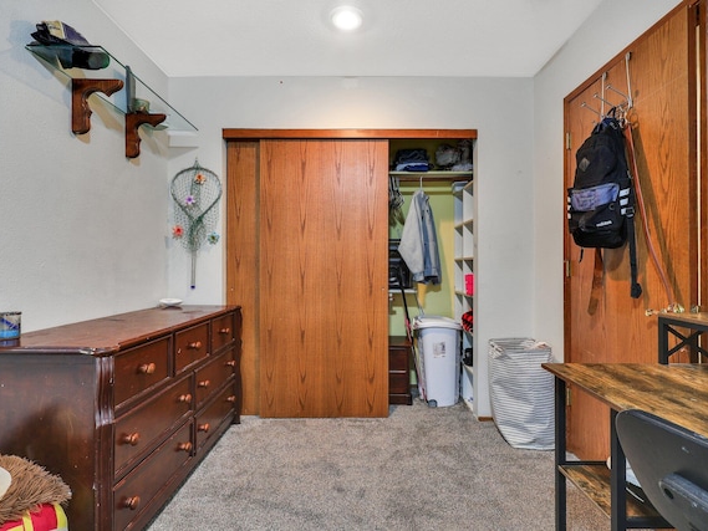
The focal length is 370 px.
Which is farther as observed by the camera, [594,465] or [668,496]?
[594,465]

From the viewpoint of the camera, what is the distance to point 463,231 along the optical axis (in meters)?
3.08

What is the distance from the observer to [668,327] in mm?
1313

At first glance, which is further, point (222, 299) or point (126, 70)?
point (222, 299)

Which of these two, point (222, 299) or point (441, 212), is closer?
point (222, 299)

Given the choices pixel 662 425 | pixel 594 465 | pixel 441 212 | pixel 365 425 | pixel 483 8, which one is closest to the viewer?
pixel 662 425

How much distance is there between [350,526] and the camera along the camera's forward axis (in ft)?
5.22

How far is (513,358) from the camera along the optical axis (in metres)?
2.24

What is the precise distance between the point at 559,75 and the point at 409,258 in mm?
1574

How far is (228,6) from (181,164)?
114 centimetres

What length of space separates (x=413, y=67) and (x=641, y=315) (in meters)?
2.05

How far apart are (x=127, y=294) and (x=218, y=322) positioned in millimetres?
544

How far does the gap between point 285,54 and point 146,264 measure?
1644 mm

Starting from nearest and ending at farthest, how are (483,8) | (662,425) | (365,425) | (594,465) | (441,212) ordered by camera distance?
1. (662,425)
2. (594,465)
3. (483,8)
4. (365,425)
5. (441,212)

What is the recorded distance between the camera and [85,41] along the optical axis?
1687 millimetres

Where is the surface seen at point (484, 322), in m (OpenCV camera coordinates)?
(0.95, 0.41, 2.62)

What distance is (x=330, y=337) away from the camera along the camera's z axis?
2.66 metres

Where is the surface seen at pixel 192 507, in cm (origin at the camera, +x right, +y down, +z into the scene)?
(-75, 113, 173)

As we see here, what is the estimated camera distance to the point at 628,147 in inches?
64.6

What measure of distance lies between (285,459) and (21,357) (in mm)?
1378

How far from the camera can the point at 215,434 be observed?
89.5 inches

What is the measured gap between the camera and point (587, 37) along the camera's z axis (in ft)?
6.52

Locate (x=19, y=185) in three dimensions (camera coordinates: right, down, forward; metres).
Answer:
(-1.35, -0.32, 1.53)
